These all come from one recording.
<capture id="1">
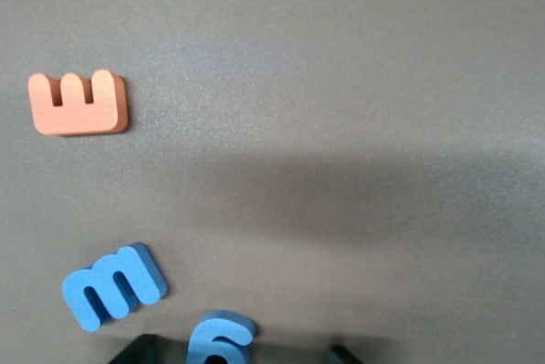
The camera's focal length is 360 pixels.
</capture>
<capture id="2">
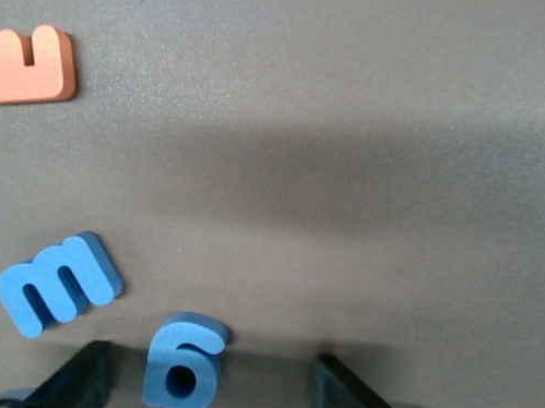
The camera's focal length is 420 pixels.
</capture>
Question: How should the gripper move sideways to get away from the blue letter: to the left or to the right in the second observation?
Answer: Right

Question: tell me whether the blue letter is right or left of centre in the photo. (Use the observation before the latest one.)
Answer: Left

